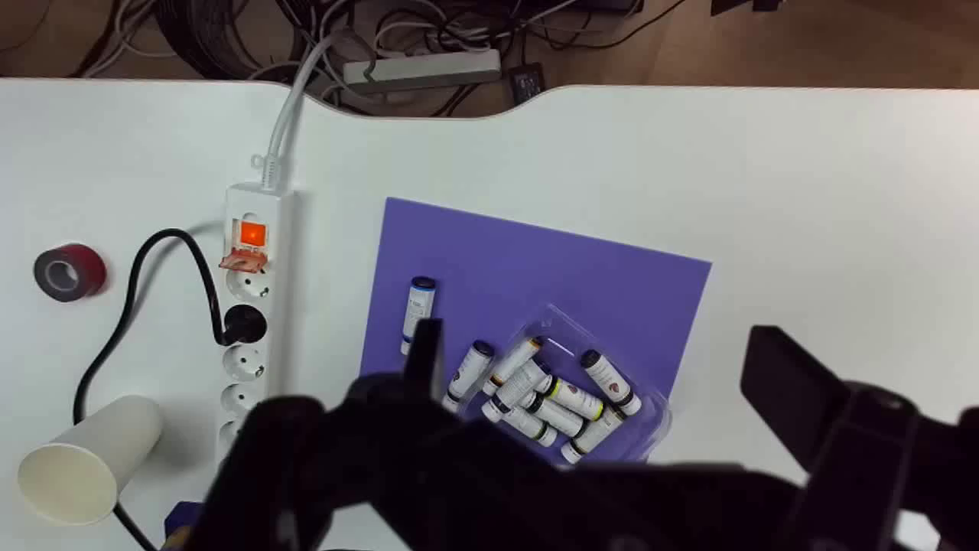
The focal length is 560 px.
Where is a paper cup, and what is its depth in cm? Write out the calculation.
Pixel: (76, 471)
Edges: (75, 425), (118, 496)
Apparent size = √((118 − 75)² + (496 − 425)²) = 83 px
True size ≈ 7.7 cm
Distance from the camera = focal length × true size / apparent size = 560 × 7.7 / 83 = 52.0 cm
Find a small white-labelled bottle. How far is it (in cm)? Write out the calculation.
Pixel: (596, 364)
Edges: (586, 352), (636, 412)
Apparent size = √((636 − 586)² + (412 − 352)²) = 78 px
True size ≈ 8.3 cm
Distance from the camera = focal length × true size / apparent size = 560 × 8.3 / 78 = 59.6 cm
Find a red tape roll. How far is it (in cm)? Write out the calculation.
Pixel: (69, 266)
Edges: (61, 246), (78, 298)
Apparent size = √((78 − 61)² + (298 − 246)²) = 55 px
True size ≈ 5.0 cm
Distance from the camera = focal length × true size / apparent size = 560 × 5.0 / 55 = 50.9 cm
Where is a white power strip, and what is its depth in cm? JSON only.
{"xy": [253, 284], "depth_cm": 53.1}
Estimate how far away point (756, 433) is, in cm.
62.1
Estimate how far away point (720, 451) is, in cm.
62.7
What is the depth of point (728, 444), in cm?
62.4
